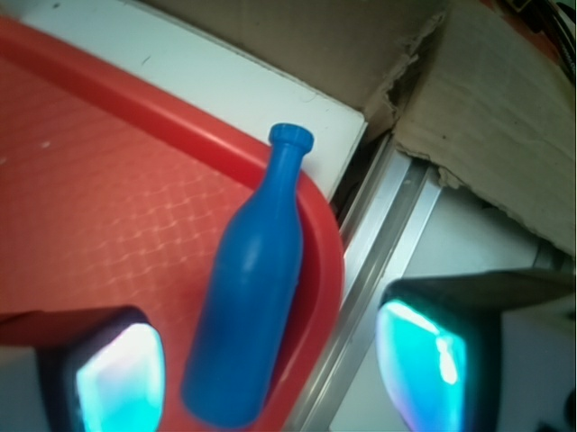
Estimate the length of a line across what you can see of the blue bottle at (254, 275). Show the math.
Physical size ≈ 3.1 cm
Endpoints: (213, 265), (296, 287)
Apparent size = √((296 − 213)² + (287 − 265)²) = 86 px
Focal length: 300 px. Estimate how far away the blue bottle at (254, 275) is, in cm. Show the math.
Distance = focal length × physical size ÷ apparent size = 300 × 3.1 ÷ 86 = 10.8 cm
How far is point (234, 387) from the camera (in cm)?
9.9
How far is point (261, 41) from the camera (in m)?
0.140
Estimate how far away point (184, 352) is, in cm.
13.0
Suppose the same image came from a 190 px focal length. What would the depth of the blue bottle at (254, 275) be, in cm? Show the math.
Distance = focal length × physical size ÷ apparent size = 190 × 3.1 ÷ 86 = 6.8 cm
